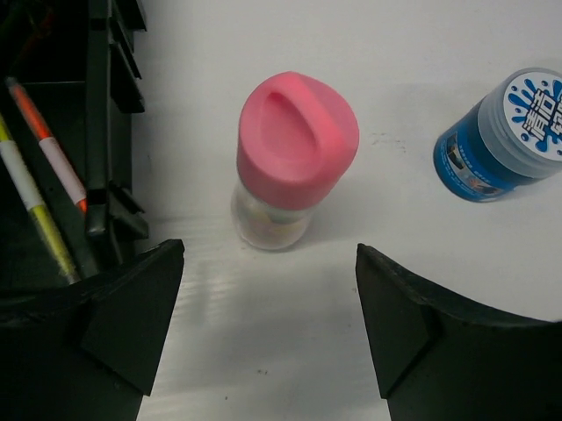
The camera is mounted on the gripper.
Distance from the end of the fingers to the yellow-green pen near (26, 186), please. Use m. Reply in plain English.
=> Estimated at 0.164 m.
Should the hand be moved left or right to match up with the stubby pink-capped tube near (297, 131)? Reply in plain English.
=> Right for the stubby pink-capped tube.
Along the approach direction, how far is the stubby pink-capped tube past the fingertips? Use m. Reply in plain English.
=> 0.007 m in the pointing direction.
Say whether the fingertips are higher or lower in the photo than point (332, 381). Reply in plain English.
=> In the photo, the fingertips appear higher than point (332, 381).
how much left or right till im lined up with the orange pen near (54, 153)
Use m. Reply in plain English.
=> 0.138 m to the left, roughly.
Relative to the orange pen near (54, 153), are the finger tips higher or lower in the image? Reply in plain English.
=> In the image, the finger tips appear lower than the orange pen near (54, 153).
